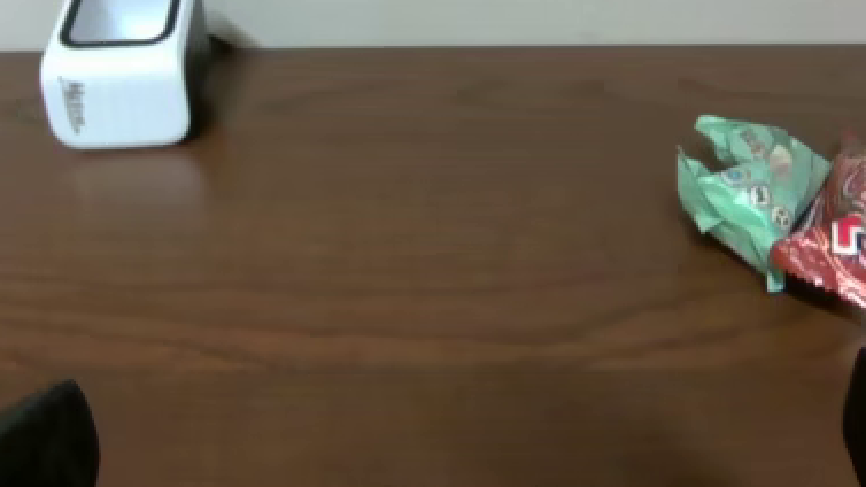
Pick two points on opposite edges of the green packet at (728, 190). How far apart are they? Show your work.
True span ≈ 5.9 cm
Edges: (677, 171), (795, 217)
Apparent span = √((795 - 677)² + (217 - 171)²) = 127 px
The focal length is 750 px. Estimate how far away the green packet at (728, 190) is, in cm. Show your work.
Distance = focal length · true span / apparent span = 750 · 5.9 / 127 = 34.8 cm
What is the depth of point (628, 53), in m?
0.598
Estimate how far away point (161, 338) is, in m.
0.335
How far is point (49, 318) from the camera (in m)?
0.347
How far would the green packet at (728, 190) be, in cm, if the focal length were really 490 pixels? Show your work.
Distance = focal length · true span / apparent span = 490 · 5.9 / 127 = 22.8 cm
